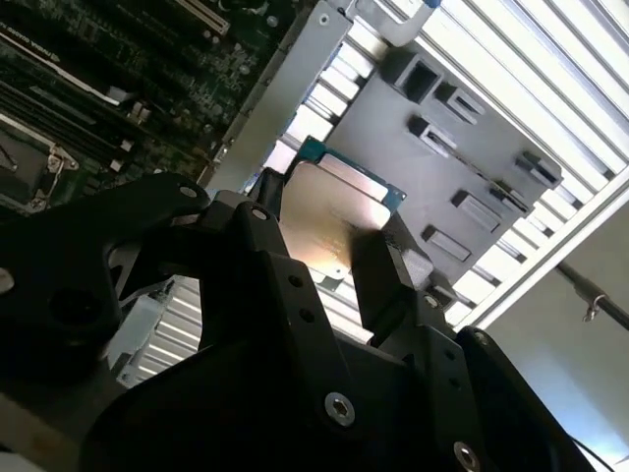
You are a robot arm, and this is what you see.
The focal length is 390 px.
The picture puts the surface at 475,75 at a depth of 0.348 m.
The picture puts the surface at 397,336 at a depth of 0.110 m.
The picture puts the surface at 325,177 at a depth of 0.139 m.
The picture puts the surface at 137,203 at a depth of 0.092 m.
